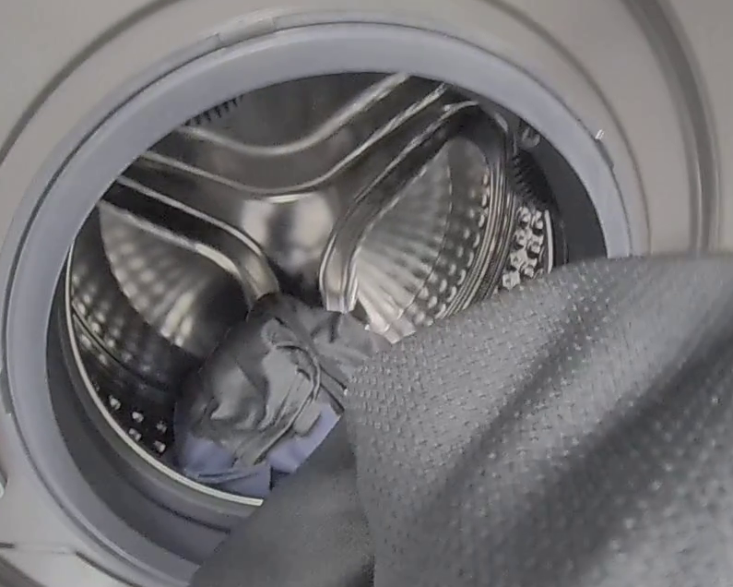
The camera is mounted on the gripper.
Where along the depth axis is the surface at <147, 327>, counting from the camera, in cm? 48.2 cm
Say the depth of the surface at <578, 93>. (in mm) 194 mm
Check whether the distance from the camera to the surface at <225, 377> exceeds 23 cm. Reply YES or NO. YES
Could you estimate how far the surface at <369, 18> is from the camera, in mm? 158 mm
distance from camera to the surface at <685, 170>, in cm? 22.8 cm
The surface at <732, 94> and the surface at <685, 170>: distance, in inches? 2.1 in
